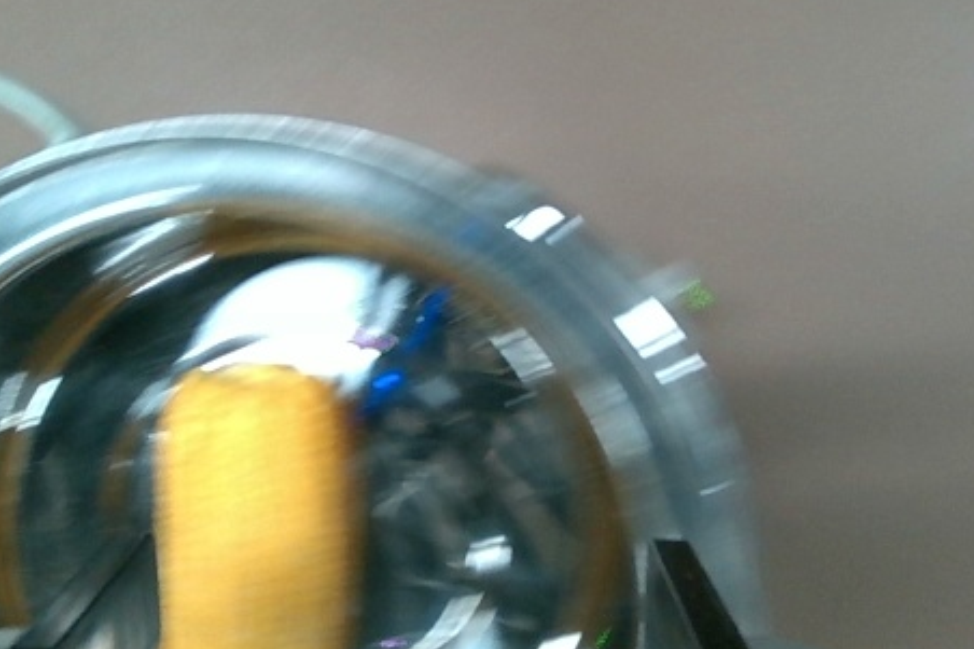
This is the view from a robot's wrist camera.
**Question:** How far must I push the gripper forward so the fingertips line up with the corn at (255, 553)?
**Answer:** 5 cm in the pointing direction.

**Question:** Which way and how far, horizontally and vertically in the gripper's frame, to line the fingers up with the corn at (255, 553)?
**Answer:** Go 4 cm to the left and 2 cm down.

